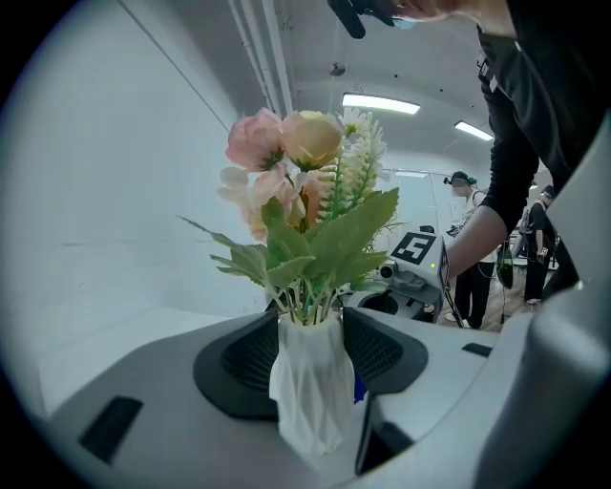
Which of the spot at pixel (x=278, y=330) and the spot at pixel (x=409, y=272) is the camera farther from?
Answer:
Looks like the spot at pixel (x=409, y=272).
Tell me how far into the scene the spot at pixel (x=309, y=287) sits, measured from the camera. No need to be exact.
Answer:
Approximately 8 cm.
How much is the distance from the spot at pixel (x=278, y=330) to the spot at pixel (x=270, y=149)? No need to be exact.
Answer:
11 cm
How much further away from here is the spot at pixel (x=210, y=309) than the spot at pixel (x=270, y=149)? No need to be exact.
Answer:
Roughly 81 cm farther from the camera.
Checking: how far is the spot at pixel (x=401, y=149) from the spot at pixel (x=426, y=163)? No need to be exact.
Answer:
Roughly 70 cm.
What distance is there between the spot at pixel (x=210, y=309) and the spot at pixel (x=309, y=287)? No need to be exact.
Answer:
Close to 117 cm.
